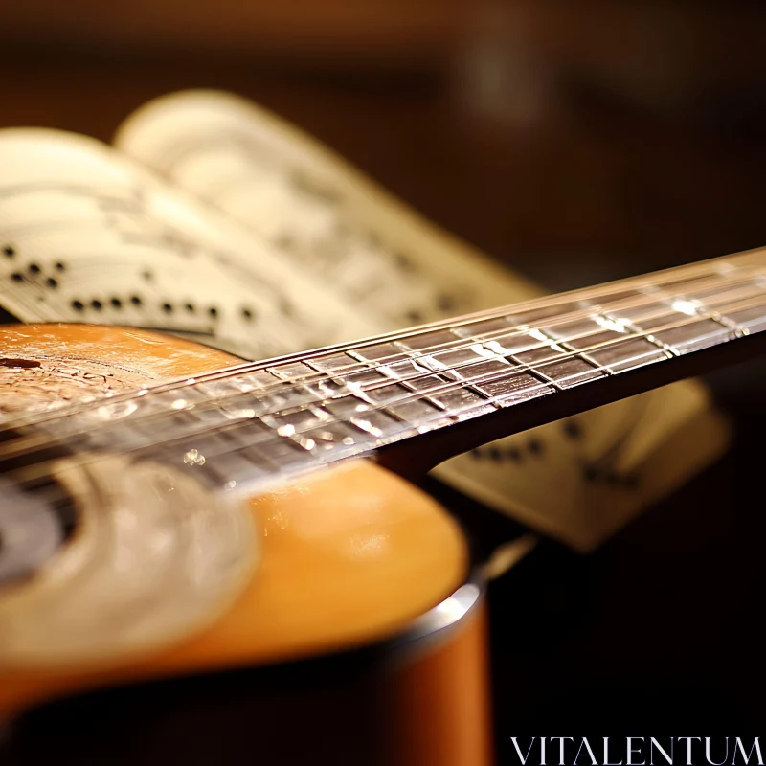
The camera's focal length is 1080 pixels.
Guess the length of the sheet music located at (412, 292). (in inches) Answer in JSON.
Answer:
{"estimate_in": 11.4}
